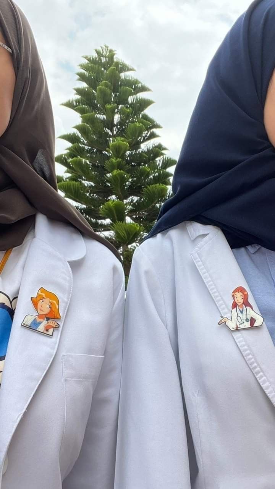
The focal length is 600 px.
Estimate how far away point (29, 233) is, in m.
0.741
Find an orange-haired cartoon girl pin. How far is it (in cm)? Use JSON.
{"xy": [44, 313], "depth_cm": 66.1}
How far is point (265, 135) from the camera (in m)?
0.712
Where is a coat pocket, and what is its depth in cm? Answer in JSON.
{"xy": [77, 403], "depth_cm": 64.6}
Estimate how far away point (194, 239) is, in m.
0.740
